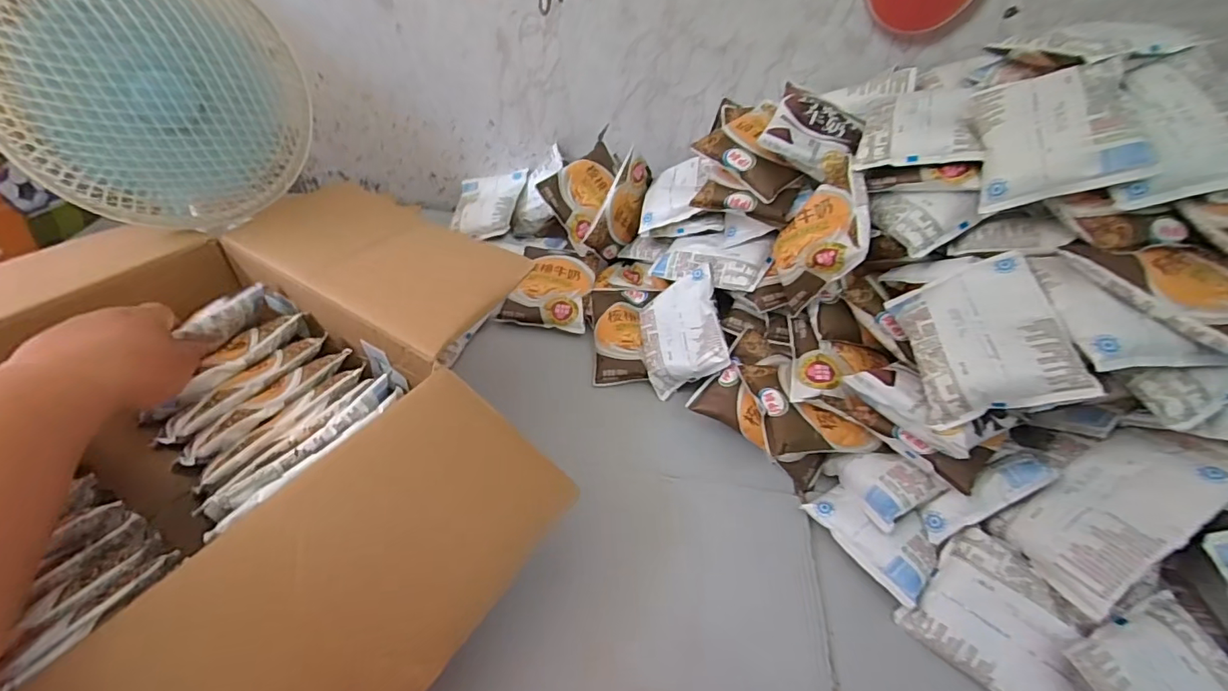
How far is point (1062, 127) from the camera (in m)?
0.39
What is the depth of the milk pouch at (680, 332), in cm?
53.6
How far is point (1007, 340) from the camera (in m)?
0.37
